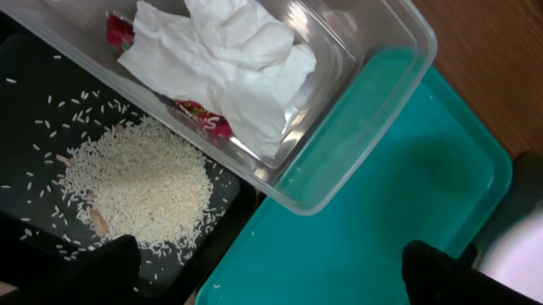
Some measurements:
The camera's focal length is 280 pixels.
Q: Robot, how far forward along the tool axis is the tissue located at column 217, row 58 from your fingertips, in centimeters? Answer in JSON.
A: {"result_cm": 16.8}
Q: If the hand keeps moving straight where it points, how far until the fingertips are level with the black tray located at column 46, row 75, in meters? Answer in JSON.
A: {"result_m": 0.172}
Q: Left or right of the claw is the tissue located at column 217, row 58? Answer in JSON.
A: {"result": "left"}
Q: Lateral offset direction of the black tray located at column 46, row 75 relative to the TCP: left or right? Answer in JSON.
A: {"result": "left"}
